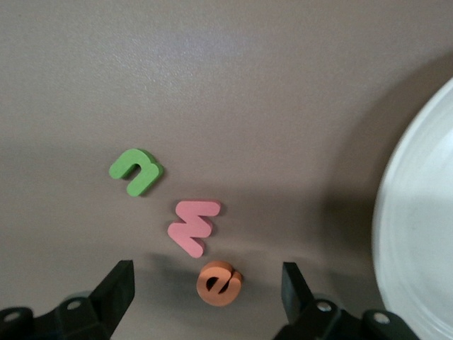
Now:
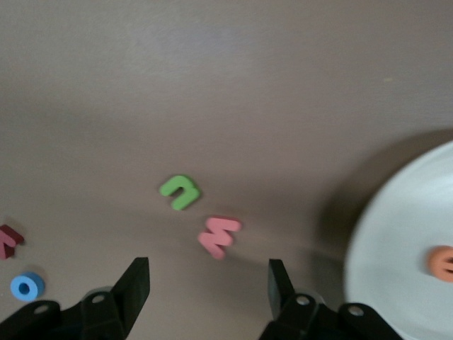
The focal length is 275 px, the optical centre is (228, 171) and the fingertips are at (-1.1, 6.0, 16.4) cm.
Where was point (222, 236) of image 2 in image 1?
[199, 225]
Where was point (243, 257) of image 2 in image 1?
[230, 251]
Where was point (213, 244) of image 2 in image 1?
[188, 238]
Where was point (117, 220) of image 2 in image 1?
[61, 220]
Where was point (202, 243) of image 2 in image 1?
[174, 237]
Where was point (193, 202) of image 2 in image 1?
[155, 183]
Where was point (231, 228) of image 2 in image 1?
[208, 213]
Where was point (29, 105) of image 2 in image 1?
out of view
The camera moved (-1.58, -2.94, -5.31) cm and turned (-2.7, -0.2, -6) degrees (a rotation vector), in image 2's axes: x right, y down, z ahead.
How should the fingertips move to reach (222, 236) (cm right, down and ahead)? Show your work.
Same point in image 1: (199, 225)
Lens distortion: small
With the camera's turn undone = (199, 225) rotated by (2.7, 0.2, 6) degrees = (195, 208)
Parallax in y = 208 − 236 = -28 px
Pixels from centre = 208 − 171 = 37 px
Depth = (focal length × move down − pixels from centre × move ahead) ÷ parallax = (275 × (-2.94) − 37 × (-5.31)) ÷ (-28) = (-808.5 − (-196.47)) ÷ (-28) = -612.03 ÷ (-28) = 21.9 cm
Right of the camera = (x − centre x) × depth ÷ focal length = (222 − 228) × 21.9 ÷ 275 = -0.5 cm
Down from the camera = (y − centre y) × depth ÷ focal length = (236 − 171) × 21.9 ÷ 275 = 5.2 cm
Offset = (right, down, depth) − fingertips = (-0.5, 5.2, 21.9) − (-1.1, 6.0, 16.4) = (0.6, -0.8, 5.5) cm
Between the fingers? no
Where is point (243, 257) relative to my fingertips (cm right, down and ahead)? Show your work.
Same point in image 1: (230, 251)
Lens distortion: small
With the camera's turn undone = (230, 251) rotated by (2.7, 0.2, 6) degrees = (223, 237)
Parallax in x = 223 − 243 = -20 px
Pixels from centre = 223 − 228 = -5 px
Depth = (focal length × move right − pixels from centre × move ahead) ÷ parallax = (275 × (-1.58) − (-5) × (-5.31)) ÷ (-20) = (-434.5 − 26.55) ÷ (-20) = -461.05 ÷ (-20) = 23.1 cm
Right of the camera = (x − centre x) × depth ÷ focal length = (243 − 228) × 23.1 ÷ 275 = 1.3 cm
Down from the camera = (y − centre y) × depth ÷ focal length = (257 − 171) × 23.1 ÷ 275 = 7.2 cm
Offset = (right, down, depth) − fingertips = (1.3, 7.2, 23.1) − (-1.1, 6.0, 16.4) = (2.4, 1.2, 6.7) cm
Between the fingers? no
